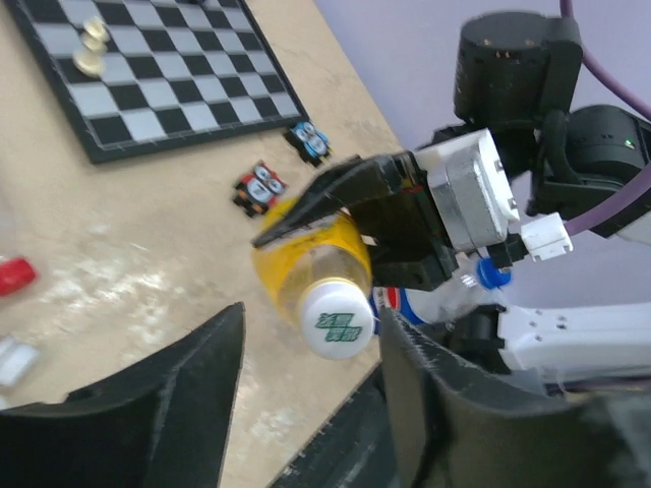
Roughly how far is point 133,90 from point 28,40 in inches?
3.83

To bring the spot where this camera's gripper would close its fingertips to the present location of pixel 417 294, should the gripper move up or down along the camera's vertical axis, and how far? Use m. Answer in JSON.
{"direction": "down", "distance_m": 0.024}

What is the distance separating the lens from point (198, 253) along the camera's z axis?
1.444 ft

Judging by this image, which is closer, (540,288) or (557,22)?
(557,22)

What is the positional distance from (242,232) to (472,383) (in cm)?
43.2

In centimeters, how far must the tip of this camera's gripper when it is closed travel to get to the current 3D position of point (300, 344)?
34.6

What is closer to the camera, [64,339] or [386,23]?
[64,339]

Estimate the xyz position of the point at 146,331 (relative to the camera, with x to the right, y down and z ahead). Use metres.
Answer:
(-0.179, 0.082, 0.381)

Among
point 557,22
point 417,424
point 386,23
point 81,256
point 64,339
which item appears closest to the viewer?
point 417,424

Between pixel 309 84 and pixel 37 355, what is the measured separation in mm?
538

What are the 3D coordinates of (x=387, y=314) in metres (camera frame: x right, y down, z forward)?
(0.018, 0.022, 0.132)

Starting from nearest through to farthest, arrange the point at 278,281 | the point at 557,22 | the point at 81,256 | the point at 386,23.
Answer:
the point at 278,281
the point at 557,22
the point at 81,256
the point at 386,23

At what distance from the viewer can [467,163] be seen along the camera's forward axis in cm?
17.3

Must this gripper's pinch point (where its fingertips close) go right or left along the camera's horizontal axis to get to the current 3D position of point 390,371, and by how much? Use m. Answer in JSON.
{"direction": "right", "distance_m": 0.026}

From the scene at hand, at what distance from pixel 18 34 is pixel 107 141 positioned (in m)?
0.144

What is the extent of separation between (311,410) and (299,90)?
0.476m

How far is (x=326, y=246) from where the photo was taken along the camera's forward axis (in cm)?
19.9

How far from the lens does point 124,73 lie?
0.436 m

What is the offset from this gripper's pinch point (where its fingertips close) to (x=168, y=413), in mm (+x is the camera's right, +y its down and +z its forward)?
(-24, 8, -70)

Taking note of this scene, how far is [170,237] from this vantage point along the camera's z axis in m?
0.427

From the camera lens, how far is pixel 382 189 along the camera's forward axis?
0.220m

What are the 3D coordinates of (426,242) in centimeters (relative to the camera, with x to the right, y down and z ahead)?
(5.6, -0.3, 23.6)

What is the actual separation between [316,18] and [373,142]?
264 millimetres

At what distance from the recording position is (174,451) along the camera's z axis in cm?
8.1

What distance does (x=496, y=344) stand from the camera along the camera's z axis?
452mm

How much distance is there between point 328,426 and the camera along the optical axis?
46.2 cm

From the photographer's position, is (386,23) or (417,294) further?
(386,23)
